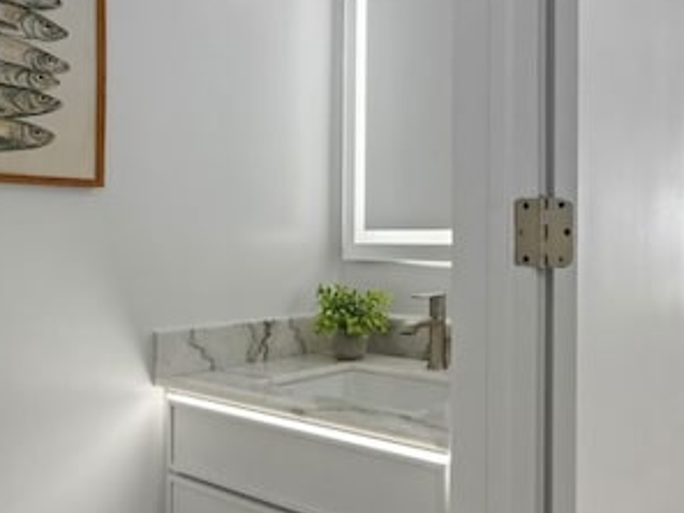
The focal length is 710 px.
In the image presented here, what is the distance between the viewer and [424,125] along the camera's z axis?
2.15 m

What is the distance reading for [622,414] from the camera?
948 millimetres

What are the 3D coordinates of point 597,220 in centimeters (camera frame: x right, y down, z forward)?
(33, -5, 87)

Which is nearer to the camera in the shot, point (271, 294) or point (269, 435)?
point (269, 435)

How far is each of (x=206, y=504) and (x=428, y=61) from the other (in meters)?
1.34

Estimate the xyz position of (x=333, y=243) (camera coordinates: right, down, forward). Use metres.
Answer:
(-0.01, -0.04, 2.34)

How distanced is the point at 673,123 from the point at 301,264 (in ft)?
4.47

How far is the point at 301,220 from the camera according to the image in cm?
224

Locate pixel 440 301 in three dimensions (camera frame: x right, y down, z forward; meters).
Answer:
(0.28, 0.12, 1.94)

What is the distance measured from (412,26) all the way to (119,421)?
4.43ft

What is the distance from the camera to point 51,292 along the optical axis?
1.74 meters

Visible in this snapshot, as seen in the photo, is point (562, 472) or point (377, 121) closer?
point (562, 472)

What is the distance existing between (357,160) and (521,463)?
5.09 feet

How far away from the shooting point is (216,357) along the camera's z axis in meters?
2.02

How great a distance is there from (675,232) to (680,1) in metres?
0.40

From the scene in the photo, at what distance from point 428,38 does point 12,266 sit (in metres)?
1.24

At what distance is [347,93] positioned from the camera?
2298 millimetres

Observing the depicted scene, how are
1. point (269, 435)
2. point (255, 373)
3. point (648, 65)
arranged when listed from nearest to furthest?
point (648, 65), point (269, 435), point (255, 373)

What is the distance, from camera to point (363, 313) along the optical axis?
83.2 inches

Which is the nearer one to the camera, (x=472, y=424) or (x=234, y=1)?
(x=472, y=424)

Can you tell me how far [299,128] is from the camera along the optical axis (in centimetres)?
222

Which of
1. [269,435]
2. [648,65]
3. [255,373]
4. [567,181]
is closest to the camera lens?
[567,181]

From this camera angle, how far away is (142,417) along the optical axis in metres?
1.89
